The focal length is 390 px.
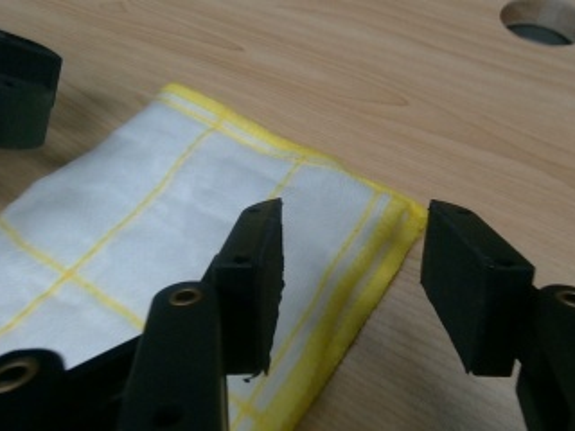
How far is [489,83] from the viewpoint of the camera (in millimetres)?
189

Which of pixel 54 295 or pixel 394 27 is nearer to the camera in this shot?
pixel 54 295

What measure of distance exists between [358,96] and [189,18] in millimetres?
124

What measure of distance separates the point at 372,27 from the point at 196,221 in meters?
0.156

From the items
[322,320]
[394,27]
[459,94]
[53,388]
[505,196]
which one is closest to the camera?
[53,388]

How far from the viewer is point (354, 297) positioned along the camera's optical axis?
0.437ft

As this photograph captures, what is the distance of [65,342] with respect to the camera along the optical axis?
0.425 ft

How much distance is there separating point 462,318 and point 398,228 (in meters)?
0.071

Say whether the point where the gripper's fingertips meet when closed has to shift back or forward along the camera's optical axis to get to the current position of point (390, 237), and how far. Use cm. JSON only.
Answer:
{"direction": "forward", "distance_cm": 3.0}

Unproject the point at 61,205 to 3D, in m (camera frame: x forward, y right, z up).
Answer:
(0.159, -0.088, 0.004)

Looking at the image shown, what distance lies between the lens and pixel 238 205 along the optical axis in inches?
6.13

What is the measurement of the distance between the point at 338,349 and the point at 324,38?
173mm

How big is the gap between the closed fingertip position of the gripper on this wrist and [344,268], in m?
0.028

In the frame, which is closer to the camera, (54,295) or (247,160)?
(54,295)

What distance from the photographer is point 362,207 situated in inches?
5.82

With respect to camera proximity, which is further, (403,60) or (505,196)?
(403,60)

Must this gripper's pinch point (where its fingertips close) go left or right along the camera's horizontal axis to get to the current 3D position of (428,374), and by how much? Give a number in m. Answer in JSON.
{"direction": "right", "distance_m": 0.028}

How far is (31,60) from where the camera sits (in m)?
0.157

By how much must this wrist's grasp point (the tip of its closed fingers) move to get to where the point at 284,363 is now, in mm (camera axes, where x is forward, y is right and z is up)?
(13, -18, -41)

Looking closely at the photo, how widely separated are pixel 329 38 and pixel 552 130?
0.413 ft

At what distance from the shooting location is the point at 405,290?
0.136 metres

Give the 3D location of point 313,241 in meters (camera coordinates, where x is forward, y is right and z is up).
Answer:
(0.146, 0.010, -0.010)

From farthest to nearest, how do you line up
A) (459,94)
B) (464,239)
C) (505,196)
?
1. (459,94)
2. (505,196)
3. (464,239)

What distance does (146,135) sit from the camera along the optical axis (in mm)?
179

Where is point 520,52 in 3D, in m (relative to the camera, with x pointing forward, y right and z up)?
(0.200, 0.125, 0.087)

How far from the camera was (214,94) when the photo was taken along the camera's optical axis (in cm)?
20.2

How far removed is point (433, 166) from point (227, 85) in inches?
4.45
